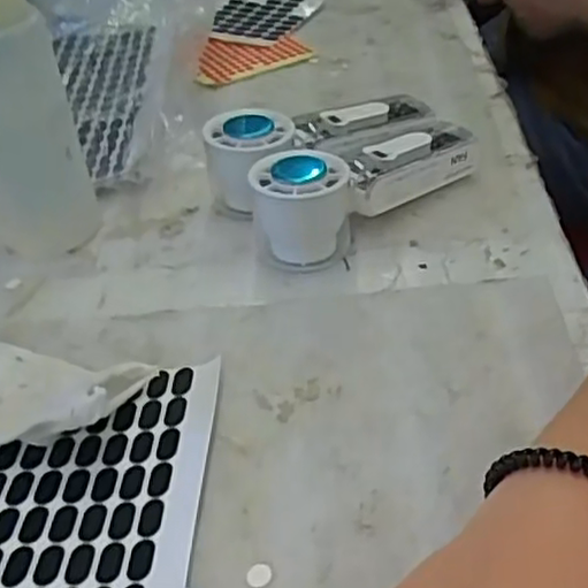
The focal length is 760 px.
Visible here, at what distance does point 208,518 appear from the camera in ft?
1.07

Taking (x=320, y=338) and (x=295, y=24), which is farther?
(x=295, y=24)

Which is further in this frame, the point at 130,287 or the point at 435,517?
the point at 130,287

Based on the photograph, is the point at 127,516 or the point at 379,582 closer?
the point at 379,582

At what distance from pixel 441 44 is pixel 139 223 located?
1.242 ft

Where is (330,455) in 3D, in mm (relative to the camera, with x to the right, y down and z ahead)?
(17, 73, 347)

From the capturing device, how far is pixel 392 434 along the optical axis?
13.82 inches

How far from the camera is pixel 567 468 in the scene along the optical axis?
246 mm

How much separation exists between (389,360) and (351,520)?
9.7cm

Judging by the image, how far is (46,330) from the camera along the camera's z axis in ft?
1.45

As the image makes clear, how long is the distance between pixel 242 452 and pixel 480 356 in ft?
0.43

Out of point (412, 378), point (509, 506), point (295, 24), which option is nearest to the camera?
point (509, 506)

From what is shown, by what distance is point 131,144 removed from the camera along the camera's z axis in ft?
1.77

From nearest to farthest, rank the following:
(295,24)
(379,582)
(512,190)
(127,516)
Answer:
1. (379,582)
2. (127,516)
3. (512,190)
4. (295,24)

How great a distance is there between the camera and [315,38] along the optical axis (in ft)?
2.49

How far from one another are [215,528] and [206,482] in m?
0.03

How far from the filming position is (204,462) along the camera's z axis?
353 millimetres

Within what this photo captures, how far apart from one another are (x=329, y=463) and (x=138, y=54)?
0.37m

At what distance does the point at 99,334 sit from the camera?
43.3 centimetres

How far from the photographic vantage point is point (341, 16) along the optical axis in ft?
2.67

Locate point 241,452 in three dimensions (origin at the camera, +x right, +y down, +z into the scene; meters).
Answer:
(-0.024, 0.073, 0.355)

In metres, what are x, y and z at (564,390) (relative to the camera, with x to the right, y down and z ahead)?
(0.131, 0.047, 0.362)

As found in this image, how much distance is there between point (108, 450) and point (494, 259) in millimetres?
239
